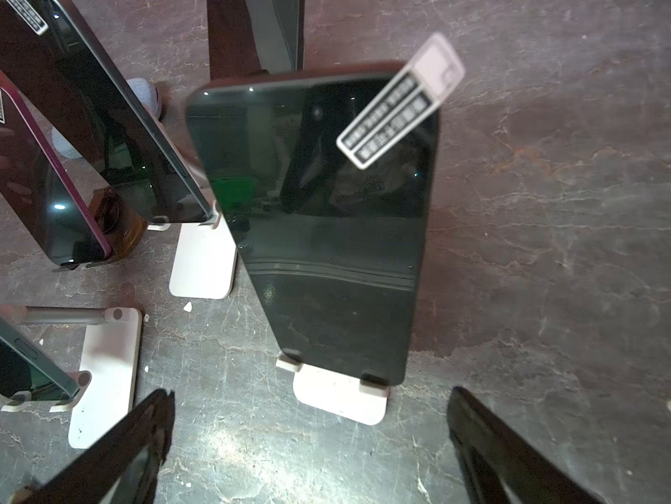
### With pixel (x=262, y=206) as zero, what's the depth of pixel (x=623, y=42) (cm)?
13.8 centimeters.

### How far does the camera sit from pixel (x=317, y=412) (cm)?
20.7 centimeters.

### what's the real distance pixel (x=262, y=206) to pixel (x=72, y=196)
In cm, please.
24.2 centimeters.

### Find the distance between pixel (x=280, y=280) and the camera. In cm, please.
11.8 centimeters.

